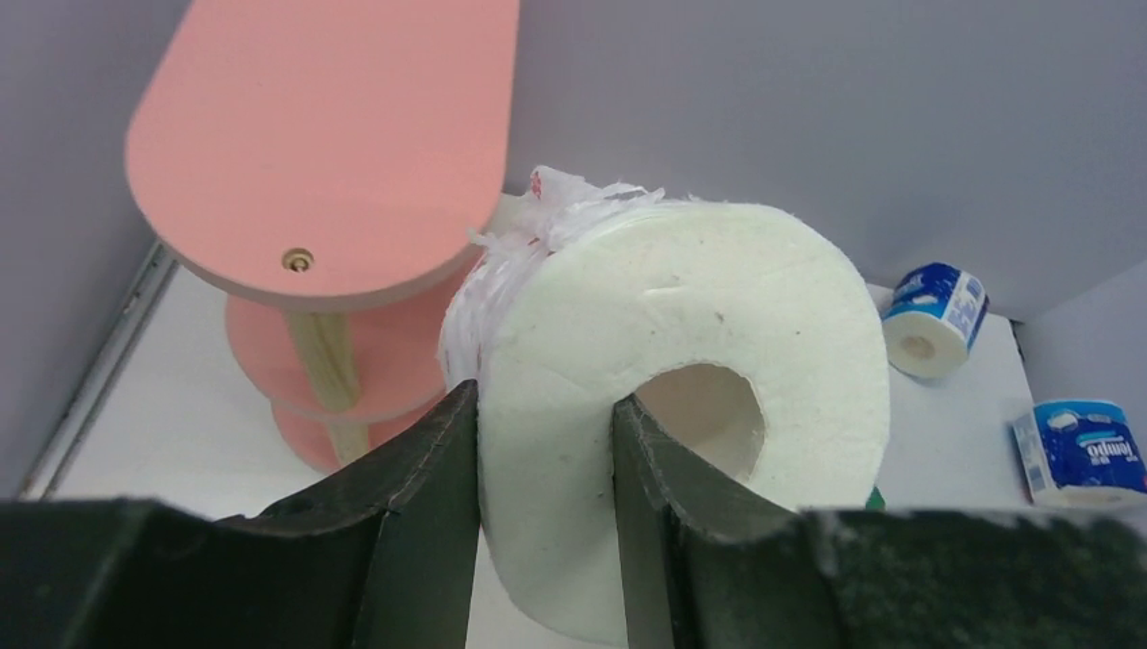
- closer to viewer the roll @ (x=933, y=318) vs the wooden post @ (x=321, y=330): wooden post
